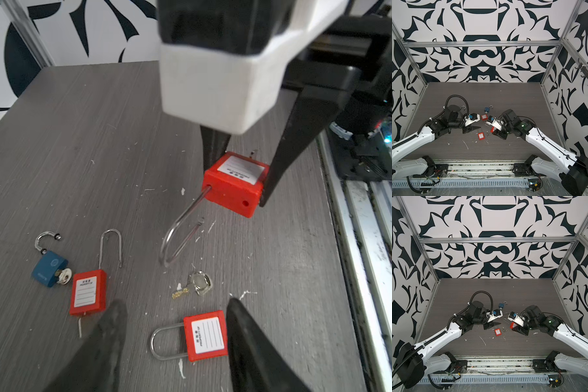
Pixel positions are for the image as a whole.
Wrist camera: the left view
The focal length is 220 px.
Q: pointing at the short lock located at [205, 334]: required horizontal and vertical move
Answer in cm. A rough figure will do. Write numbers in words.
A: four centimetres right, then fifteen centimetres down
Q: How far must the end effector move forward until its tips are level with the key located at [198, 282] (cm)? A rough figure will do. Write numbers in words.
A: fourteen centimetres
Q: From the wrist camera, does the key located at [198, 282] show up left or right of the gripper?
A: right
